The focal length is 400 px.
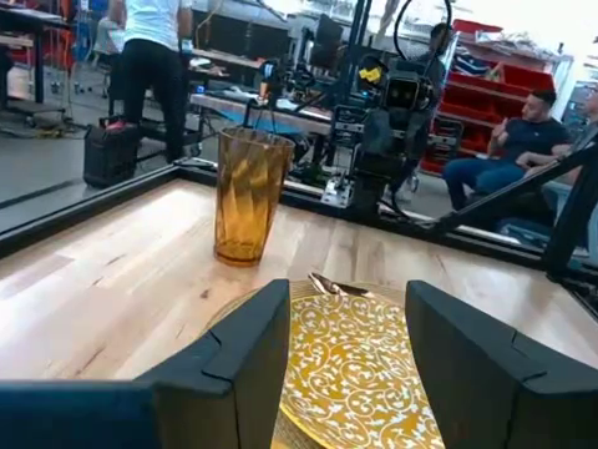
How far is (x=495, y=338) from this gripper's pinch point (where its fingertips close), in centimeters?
4.4

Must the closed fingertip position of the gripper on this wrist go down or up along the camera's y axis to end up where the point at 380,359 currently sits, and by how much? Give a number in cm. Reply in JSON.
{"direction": "down", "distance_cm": 10.7}

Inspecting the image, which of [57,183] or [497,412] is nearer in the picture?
[497,412]

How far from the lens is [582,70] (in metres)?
4.010

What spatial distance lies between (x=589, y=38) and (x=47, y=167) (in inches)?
198.89

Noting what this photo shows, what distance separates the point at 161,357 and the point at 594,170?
2.382 feet

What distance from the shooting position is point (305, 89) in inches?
105.56

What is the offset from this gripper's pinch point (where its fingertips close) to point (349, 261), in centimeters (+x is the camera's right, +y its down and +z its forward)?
(6.1, 3.5, 48.9)

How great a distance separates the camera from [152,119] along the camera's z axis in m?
3.381

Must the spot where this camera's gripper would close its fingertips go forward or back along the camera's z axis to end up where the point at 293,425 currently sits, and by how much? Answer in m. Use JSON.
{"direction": "forward", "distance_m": 0.165}

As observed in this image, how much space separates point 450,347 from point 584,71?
16.884ft

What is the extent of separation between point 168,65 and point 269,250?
9.347 ft

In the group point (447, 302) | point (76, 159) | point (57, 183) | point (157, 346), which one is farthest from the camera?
point (76, 159)

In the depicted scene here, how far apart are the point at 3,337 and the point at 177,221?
0.978 ft

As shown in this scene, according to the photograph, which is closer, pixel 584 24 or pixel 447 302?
pixel 447 302

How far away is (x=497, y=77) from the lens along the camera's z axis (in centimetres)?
378.5

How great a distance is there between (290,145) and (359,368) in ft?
0.901

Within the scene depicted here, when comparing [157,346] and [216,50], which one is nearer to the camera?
[157,346]

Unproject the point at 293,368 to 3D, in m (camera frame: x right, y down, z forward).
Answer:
(-0.005, 0.123, 0.342)

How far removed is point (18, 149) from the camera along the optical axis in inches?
124.81

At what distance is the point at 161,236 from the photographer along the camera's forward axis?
1.791ft

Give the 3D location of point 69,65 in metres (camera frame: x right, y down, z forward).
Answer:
(-2.281, -1.578, 4.078)

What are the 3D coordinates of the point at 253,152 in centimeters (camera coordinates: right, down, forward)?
(-5.1, -8.1, 46.1)

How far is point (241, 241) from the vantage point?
50.2cm

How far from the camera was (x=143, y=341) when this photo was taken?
351 millimetres

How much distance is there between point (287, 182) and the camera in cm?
85.5

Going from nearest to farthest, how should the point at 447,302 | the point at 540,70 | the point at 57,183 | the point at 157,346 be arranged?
the point at 447,302 < the point at 157,346 < the point at 57,183 < the point at 540,70
